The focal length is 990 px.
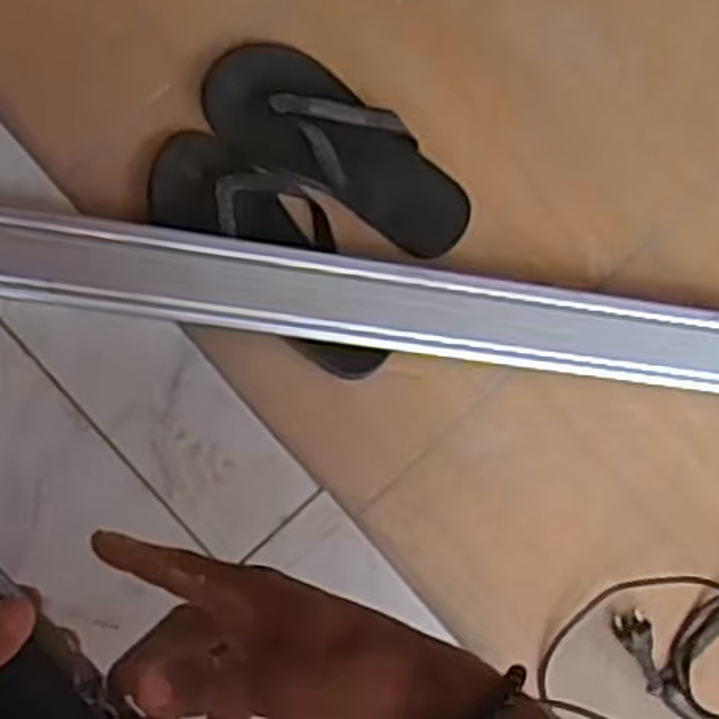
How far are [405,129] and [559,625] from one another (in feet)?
1.541

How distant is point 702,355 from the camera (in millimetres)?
956

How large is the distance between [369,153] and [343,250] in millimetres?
84

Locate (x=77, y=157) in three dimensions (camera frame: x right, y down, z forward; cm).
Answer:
(-23.9, -16.7, 84.1)

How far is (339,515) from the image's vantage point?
84.3 centimetres

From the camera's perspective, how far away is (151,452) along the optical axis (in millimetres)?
813

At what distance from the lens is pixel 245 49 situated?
889 millimetres

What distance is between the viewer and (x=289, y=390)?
0.864 m

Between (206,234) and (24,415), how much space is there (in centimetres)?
21.4

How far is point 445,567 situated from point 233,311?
0.994 ft

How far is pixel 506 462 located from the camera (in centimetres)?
93.9

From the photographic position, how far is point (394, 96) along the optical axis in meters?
0.938

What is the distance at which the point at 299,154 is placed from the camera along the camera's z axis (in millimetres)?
881

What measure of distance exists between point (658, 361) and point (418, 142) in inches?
11.81

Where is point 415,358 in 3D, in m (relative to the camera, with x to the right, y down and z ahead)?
(0.048, 0.002, 0.906)

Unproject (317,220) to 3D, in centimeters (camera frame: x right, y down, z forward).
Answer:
(-3.9, -11.7, 87.9)

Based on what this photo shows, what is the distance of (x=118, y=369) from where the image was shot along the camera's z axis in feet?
2.681

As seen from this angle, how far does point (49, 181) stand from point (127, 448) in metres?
0.230
